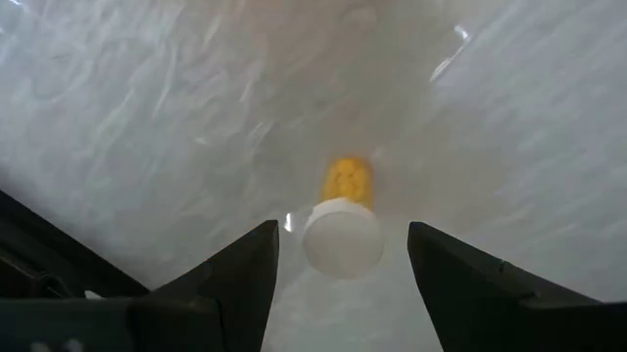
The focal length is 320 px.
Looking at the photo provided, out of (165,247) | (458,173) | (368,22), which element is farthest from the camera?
(165,247)

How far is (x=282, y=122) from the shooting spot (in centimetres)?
17.6

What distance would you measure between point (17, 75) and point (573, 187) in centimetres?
32.0

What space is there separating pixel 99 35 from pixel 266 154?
4.18 inches

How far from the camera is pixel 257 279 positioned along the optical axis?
79 millimetres

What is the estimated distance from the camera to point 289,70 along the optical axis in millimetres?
164

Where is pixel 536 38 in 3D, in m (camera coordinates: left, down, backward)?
(-0.104, -0.066, -0.148)

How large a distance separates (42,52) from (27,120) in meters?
0.045

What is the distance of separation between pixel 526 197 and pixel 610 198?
0.044 m

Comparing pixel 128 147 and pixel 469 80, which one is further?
pixel 128 147

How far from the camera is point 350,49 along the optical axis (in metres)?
0.157

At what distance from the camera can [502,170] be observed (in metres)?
0.176

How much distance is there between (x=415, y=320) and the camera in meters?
0.228

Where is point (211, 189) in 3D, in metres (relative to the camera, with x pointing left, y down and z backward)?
(0.065, 0.006, -0.197)

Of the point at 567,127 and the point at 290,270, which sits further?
the point at 290,270

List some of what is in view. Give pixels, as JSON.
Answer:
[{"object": "small upright medicine bottle", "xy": [342, 224]}]

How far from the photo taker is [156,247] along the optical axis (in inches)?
8.59

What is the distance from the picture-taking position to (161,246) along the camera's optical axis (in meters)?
0.217
